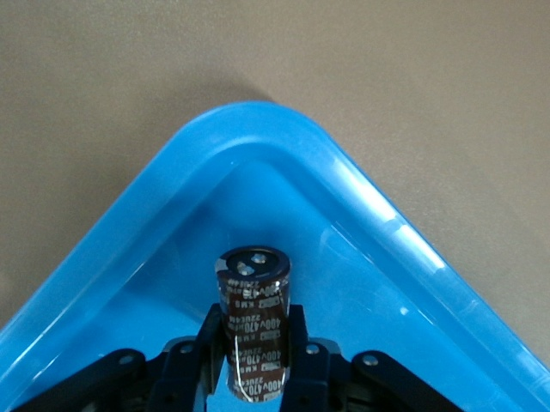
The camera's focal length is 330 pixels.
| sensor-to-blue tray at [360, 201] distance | 0.119 meters |
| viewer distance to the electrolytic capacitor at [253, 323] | 0.127 meters |
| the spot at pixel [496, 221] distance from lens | 0.161 meters |
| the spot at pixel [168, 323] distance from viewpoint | 0.162 meters |
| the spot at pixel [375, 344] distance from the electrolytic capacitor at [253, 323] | 0.083 meters |
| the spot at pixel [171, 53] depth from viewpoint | 0.130 meters |
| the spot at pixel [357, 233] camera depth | 0.142 meters |
